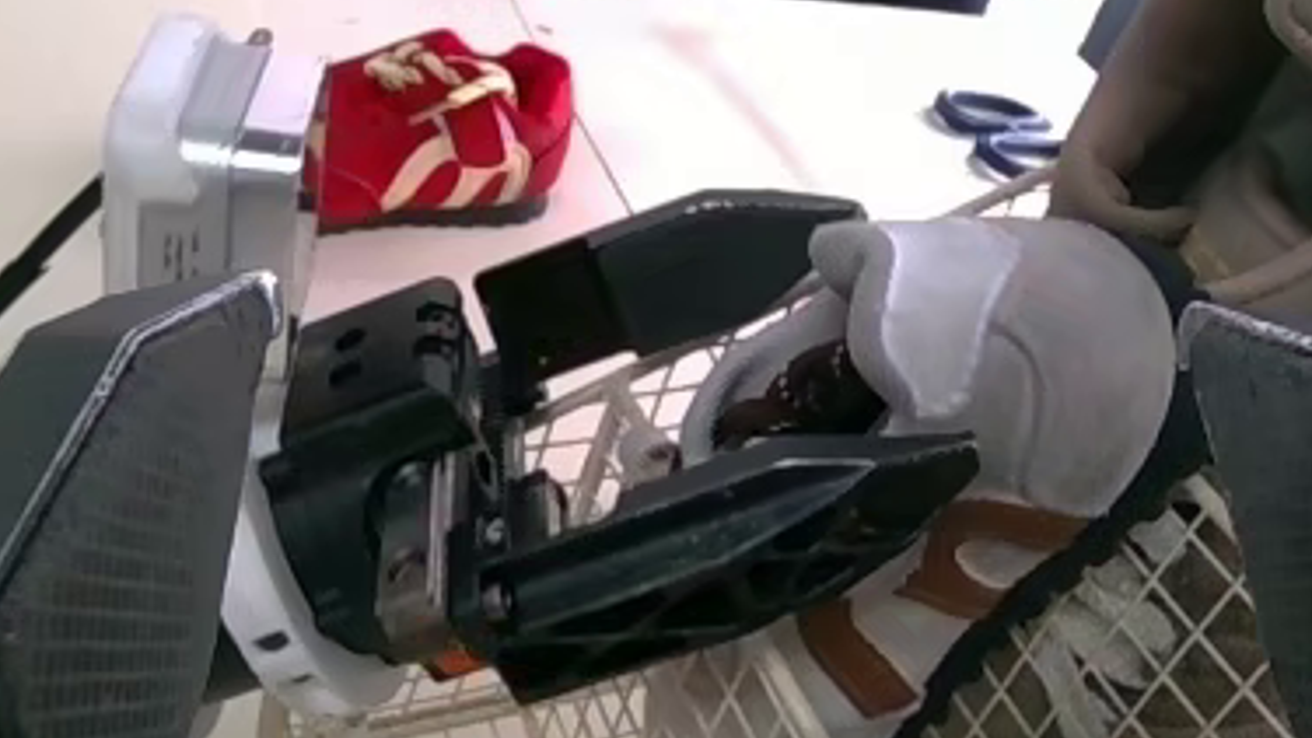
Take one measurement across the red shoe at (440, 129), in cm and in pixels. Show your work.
Physical size ≈ 7.8 cm
Endpoints: (437, 32), (444, 221)
Size in the image = √((444 - 437)² + (221 - 32)²) = 189 px
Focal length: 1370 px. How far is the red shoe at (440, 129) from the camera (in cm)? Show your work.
Distance from the camera = focal length × physical size / size in the image = 1370 × 7.8 / 189 = 56.5 cm
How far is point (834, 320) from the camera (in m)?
0.235
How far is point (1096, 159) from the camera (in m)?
0.248
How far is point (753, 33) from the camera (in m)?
0.836
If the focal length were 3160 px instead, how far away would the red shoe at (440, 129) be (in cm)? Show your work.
Distance from the camera = focal length × physical size / size in the image = 3160 × 7.8 / 189 = 130.4 cm
